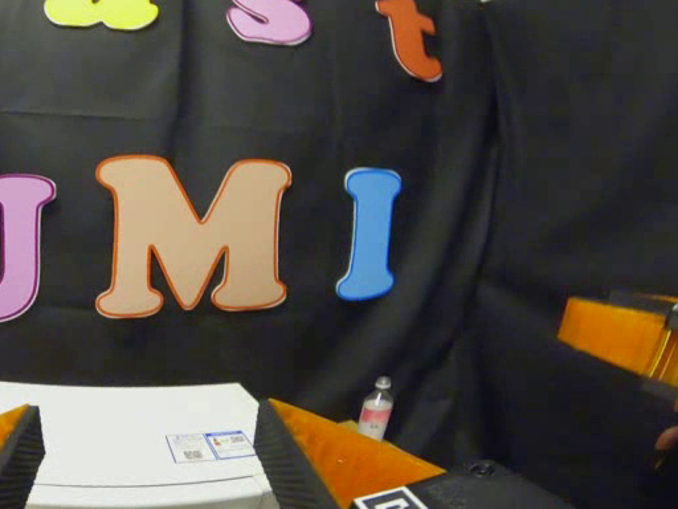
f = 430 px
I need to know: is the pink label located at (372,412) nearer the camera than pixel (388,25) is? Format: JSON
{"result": true}
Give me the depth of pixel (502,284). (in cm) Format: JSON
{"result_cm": 98.2}
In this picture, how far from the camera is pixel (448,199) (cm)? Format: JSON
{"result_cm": 96.2}
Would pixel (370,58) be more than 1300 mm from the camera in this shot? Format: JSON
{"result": false}
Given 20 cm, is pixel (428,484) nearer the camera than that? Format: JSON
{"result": true}
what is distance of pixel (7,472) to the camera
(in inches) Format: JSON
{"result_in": 3.0}
